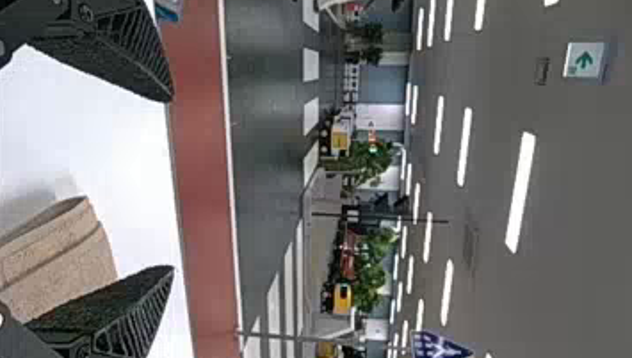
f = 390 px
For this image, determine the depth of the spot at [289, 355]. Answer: Approx. 6.04 meters.
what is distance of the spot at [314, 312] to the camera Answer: Approx. 8.00 meters.
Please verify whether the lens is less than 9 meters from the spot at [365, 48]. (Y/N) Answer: N.
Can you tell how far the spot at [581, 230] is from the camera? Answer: Approx. 2.82 meters.
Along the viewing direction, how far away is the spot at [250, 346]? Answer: Approx. 3.90 meters.
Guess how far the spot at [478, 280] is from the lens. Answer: Approx. 5.30 meters.
